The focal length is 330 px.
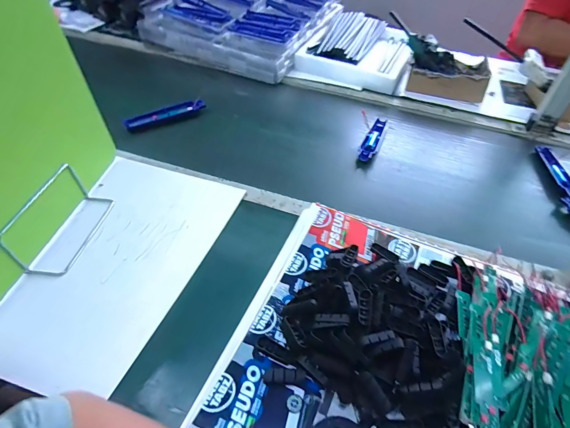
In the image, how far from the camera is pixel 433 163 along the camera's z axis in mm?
690

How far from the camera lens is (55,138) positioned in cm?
55.1

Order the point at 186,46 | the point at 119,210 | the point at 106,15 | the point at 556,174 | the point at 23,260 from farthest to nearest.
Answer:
1. the point at 106,15
2. the point at 186,46
3. the point at 556,174
4. the point at 119,210
5. the point at 23,260

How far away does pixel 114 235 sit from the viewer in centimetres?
53.7

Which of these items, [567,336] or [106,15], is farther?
[106,15]

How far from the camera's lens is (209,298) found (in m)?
0.466

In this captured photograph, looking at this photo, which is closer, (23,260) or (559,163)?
(23,260)

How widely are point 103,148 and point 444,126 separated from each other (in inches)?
28.66

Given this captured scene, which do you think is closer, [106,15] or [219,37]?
[219,37]

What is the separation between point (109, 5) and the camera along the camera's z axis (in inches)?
41.82

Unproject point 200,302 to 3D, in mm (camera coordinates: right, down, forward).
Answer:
(-112, 121, 462)

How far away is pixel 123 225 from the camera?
0.551m

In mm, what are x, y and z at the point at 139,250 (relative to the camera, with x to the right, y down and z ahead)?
(-213, 54, 518)

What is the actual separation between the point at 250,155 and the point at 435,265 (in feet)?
1.599

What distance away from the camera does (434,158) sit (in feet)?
2.288

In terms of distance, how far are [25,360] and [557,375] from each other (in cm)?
60.1

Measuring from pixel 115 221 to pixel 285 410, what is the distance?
1.274ft

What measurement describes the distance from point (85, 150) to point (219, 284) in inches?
13.82

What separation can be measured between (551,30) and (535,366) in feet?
3.741

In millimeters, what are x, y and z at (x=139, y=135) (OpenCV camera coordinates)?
(-301, -166, 731)

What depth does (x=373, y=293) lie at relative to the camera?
413mm

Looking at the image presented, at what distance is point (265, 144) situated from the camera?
0.784m

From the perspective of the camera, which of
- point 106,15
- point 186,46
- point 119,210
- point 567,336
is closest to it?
point 567,336
